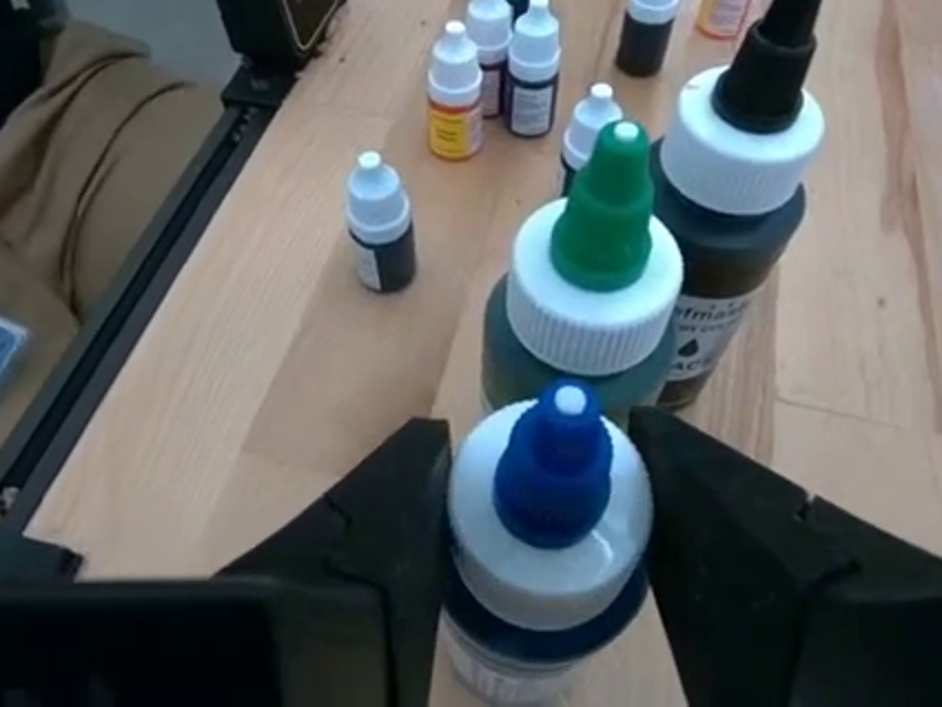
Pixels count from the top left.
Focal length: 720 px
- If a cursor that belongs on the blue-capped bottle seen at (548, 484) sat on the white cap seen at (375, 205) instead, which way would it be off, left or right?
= left
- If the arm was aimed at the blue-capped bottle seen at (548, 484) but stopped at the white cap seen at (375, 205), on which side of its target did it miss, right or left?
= left
